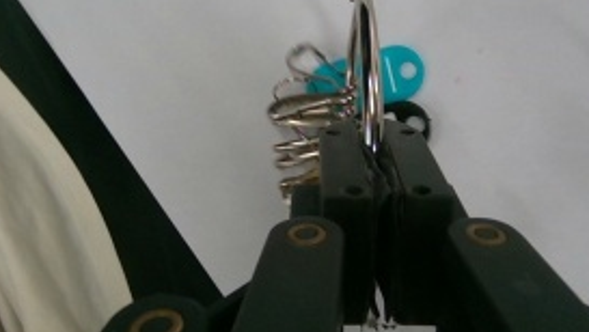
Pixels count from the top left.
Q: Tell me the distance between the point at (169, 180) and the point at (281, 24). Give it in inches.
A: 3.5 inches
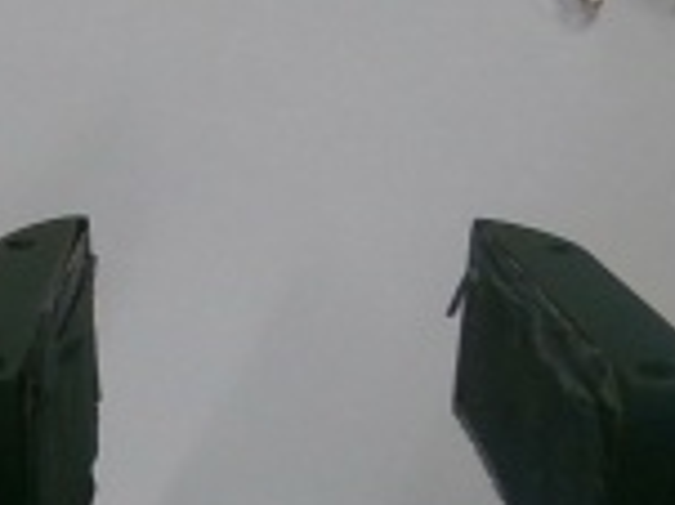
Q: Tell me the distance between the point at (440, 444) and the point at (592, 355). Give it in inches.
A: 5.0 inches
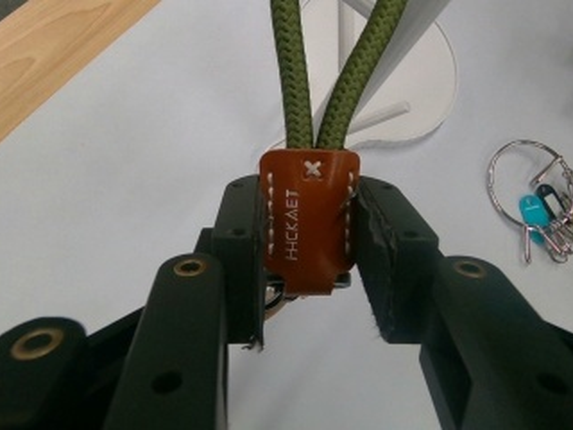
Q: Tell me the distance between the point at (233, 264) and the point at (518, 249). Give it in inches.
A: 14.3 inches
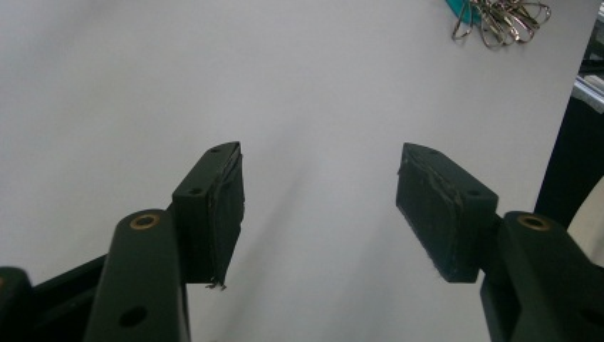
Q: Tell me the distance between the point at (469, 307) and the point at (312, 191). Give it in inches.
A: 4.2 inches
